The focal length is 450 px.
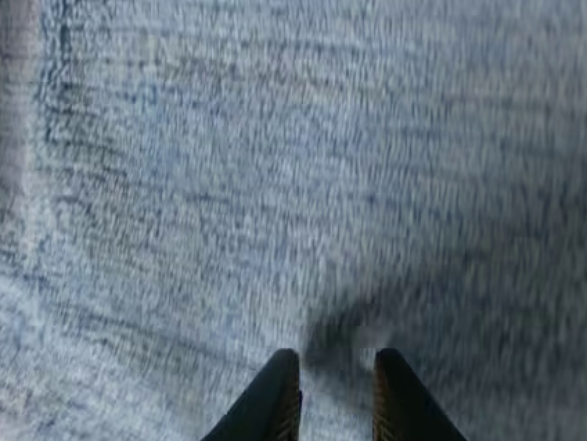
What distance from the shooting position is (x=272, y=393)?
72 mm

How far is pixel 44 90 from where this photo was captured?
124 mm

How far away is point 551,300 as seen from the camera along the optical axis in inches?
3.18

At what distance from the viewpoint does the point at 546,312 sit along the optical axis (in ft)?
0.267

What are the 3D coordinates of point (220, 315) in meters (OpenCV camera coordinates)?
(-0.017, 0.023, 0.109)

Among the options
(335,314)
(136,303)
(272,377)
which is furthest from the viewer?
(136,303)

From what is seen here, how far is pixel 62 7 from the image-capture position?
0.120 m

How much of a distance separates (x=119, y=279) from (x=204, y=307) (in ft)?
0.083

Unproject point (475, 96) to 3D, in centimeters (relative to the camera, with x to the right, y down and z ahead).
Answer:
(3.5, -2.4, 8.3)

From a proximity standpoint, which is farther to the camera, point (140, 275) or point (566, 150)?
point (140, 275)

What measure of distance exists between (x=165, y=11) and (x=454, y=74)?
0.226ft

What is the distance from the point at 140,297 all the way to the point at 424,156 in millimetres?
78

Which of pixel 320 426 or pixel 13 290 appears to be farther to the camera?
pixel 13 290

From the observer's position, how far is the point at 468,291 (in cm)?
8.6

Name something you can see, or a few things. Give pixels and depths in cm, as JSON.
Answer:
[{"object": "cloth", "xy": [380, 151], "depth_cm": 9.1}]

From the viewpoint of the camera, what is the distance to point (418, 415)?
0.209 feet

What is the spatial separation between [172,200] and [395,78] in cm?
5.9

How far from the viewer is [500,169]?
0.082 metres
